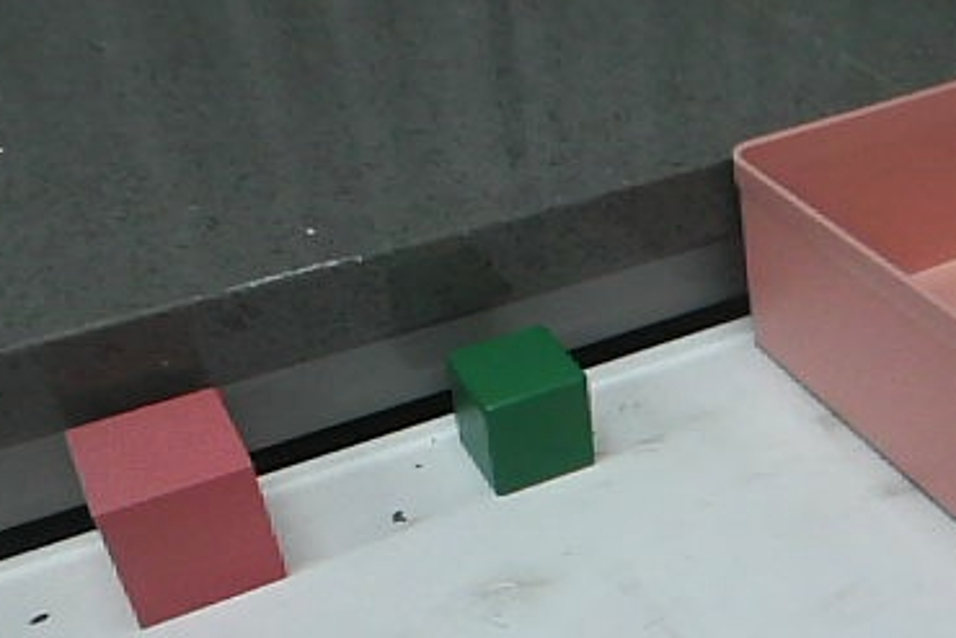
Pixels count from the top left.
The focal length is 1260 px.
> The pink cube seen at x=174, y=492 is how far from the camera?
0.479 m.
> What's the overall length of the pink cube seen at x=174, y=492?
0.082 m.
